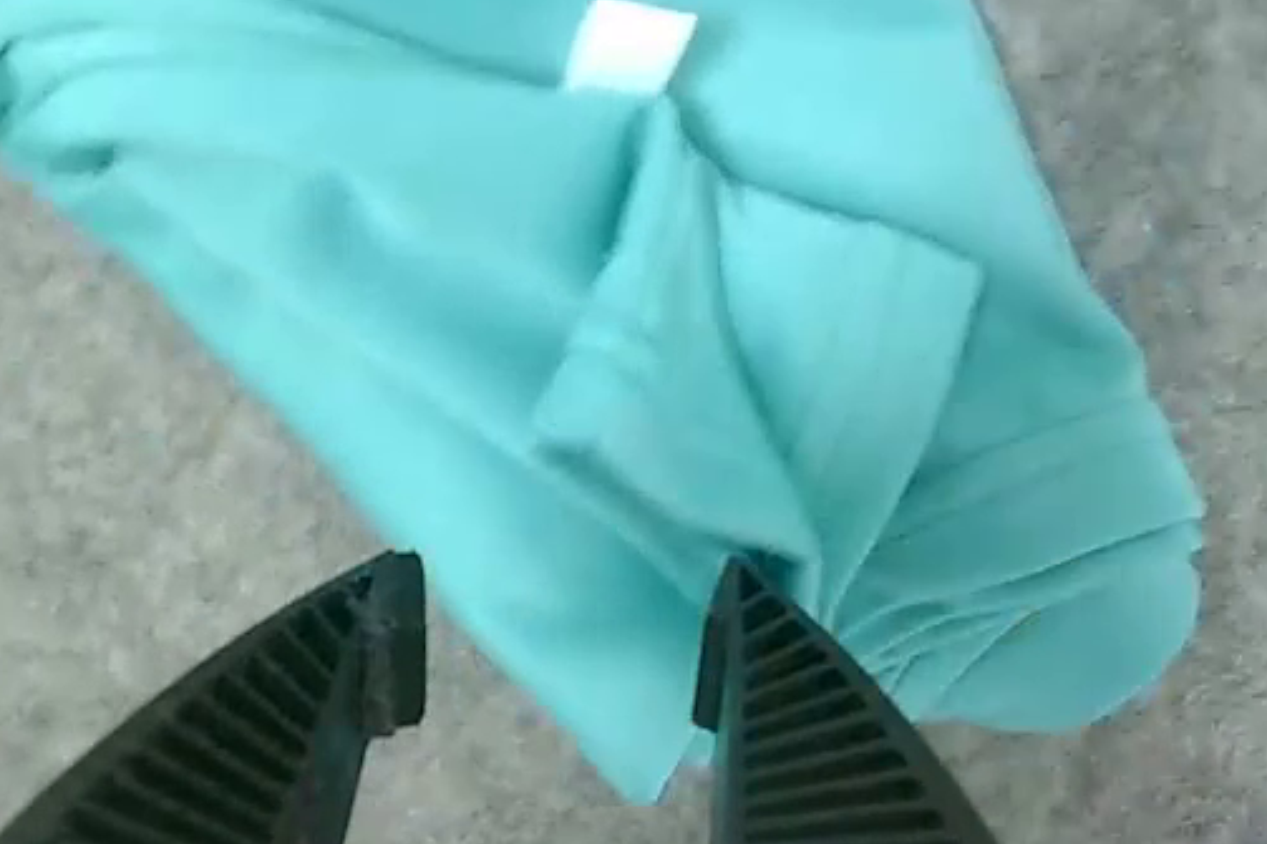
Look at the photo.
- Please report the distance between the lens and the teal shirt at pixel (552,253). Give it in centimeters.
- ~14.9 centimeters
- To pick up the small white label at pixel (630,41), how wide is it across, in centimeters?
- ~1.5 centimeters
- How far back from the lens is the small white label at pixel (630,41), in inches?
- ~6.4 inches
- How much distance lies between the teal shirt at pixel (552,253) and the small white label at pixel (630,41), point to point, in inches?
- ~1.5 inches
